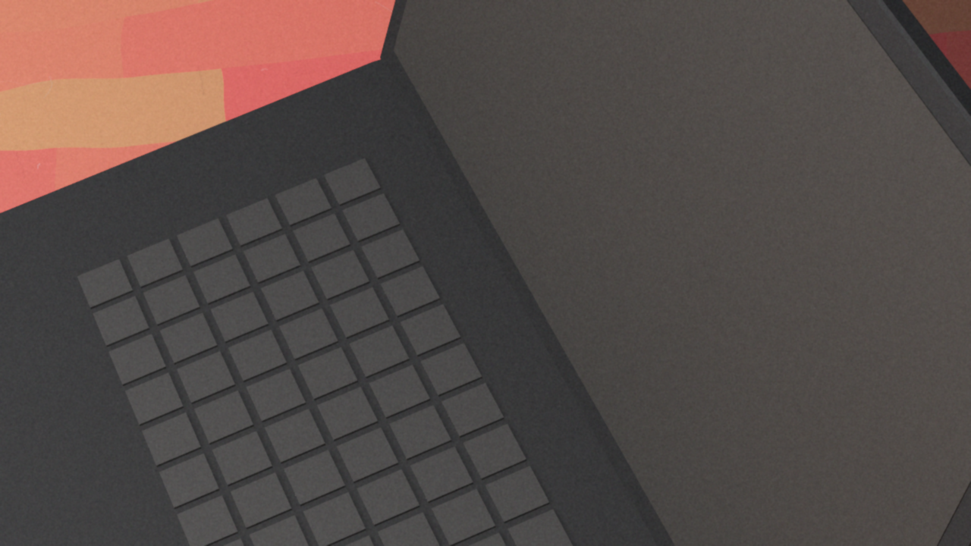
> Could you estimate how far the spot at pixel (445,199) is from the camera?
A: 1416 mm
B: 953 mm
B
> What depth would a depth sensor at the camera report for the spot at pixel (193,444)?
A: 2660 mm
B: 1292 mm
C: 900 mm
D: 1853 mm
C
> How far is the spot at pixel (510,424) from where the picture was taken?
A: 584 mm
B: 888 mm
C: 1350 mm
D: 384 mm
B
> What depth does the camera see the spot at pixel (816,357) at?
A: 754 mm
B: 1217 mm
A
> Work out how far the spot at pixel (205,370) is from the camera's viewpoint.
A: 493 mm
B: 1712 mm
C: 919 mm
C
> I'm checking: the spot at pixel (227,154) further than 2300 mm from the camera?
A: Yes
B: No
B
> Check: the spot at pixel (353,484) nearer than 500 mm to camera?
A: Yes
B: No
B
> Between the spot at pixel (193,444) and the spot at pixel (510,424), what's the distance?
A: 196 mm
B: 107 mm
B
